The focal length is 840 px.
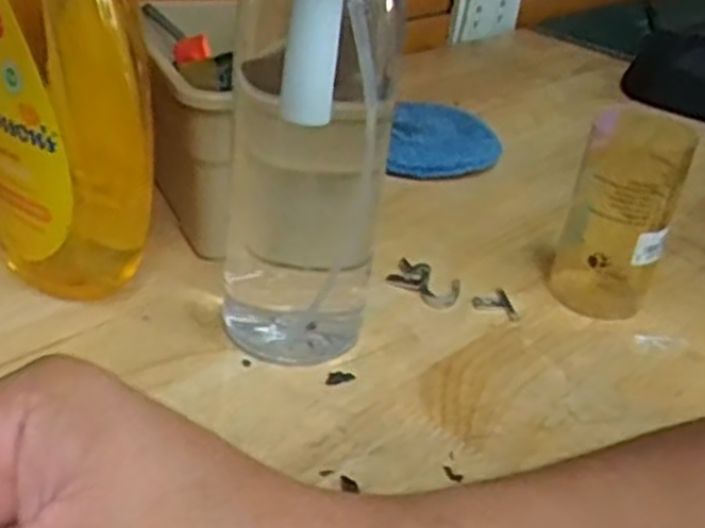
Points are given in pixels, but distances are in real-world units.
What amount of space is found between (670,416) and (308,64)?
0.731 feet

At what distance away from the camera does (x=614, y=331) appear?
433 millimetres

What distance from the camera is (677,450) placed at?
260 millimetres

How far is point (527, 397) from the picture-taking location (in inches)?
14.98

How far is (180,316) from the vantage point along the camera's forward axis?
0.402 metres

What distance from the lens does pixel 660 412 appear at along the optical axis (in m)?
0.383

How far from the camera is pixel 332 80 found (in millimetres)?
338

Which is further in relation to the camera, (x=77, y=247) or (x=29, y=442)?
(x=77, y=247)

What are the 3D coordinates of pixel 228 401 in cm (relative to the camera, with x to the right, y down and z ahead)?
(-5.3, 5.8, 35.6)

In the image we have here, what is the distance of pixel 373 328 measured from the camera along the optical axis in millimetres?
412

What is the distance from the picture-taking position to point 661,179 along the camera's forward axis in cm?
43.7

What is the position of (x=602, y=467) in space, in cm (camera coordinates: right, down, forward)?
(7.1, 5.8, 24.2)

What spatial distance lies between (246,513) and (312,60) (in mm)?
204

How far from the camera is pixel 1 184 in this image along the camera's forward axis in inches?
14.99

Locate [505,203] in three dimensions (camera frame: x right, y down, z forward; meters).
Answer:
(0.100, -0.040, 0.551)

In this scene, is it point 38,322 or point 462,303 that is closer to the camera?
point 38,322

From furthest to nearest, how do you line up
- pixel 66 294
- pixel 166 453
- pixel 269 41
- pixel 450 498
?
1. pixel 66 294
2. pixel 269 41
3. pixel 450 498
4. pixel 166 453

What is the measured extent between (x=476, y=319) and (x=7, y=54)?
0.818 feet

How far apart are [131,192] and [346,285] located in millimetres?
113

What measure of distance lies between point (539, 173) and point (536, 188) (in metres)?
0.021

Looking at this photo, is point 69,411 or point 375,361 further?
point 375,361

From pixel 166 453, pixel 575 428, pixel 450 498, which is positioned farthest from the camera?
pixel 575 428

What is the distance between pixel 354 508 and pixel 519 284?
10.91 inches
